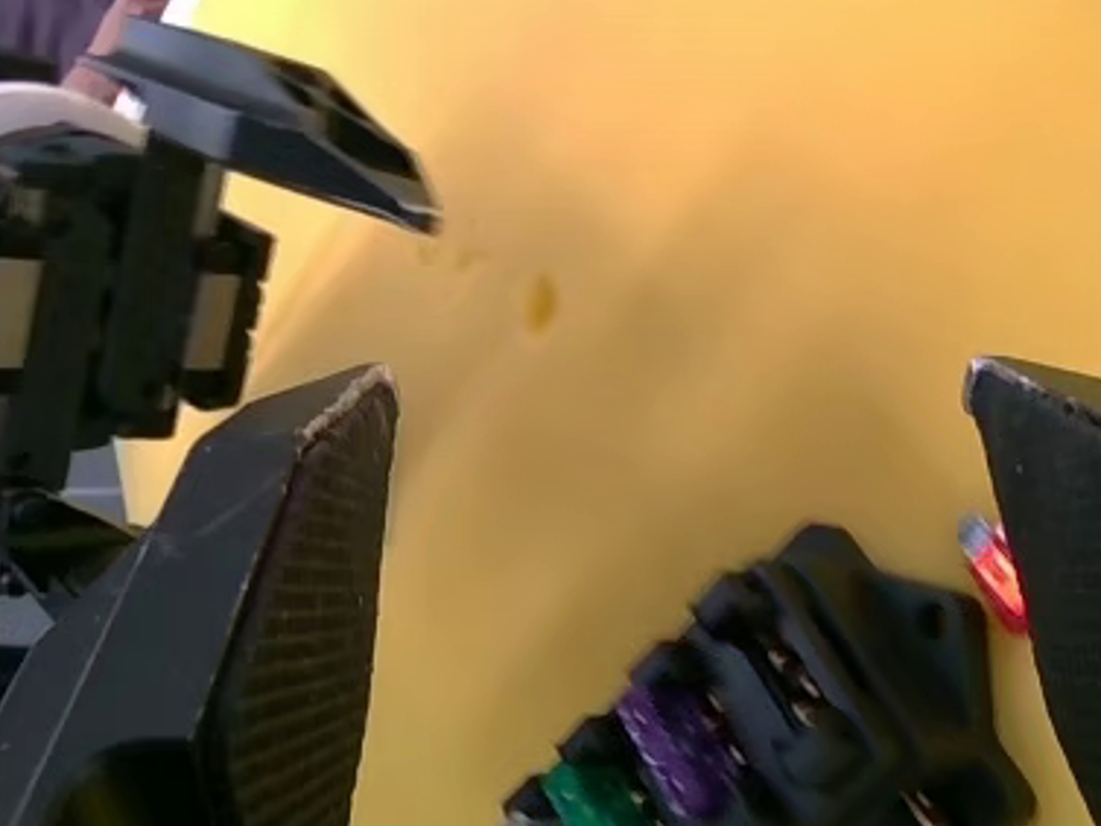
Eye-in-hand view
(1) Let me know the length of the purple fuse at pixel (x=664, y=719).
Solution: 2.1 cm
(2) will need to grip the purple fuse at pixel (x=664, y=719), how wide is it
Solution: 1.1 cm
